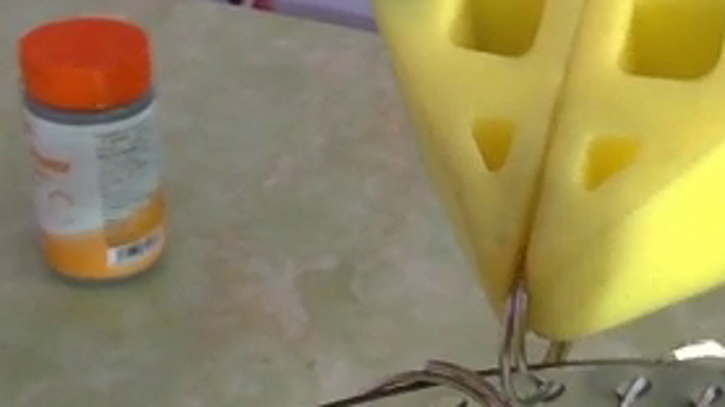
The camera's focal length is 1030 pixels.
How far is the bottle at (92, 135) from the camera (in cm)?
45.0
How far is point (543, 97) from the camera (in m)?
0.103
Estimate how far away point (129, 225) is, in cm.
44.7
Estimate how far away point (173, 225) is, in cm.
50.3
